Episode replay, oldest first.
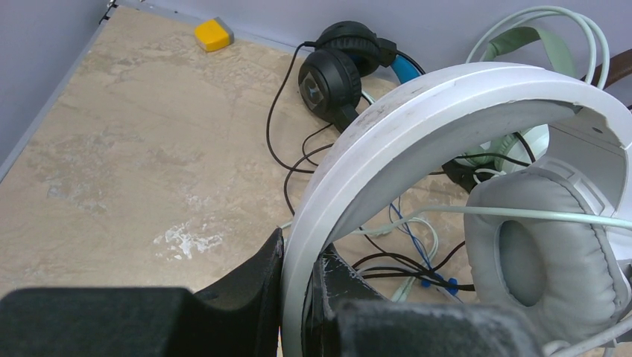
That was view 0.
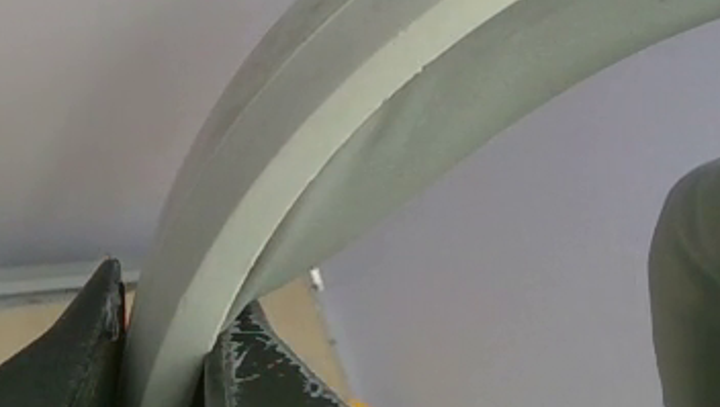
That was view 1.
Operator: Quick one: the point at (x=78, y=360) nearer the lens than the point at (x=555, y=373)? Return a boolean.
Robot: True
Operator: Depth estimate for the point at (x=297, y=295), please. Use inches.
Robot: 34.0 inches.
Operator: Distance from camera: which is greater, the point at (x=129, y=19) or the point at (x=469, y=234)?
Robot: The point at (x=469, y=234).
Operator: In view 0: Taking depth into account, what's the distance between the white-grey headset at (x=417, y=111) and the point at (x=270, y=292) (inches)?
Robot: 2.6 inches.
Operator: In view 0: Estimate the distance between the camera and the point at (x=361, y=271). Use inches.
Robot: 16.5 inches.
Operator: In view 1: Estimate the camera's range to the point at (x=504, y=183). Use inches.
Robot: 32.3 inches.
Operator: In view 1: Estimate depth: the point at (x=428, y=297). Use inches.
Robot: 33.7 inches.
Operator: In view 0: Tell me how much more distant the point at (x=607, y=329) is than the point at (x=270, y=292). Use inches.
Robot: 2.5 inches.
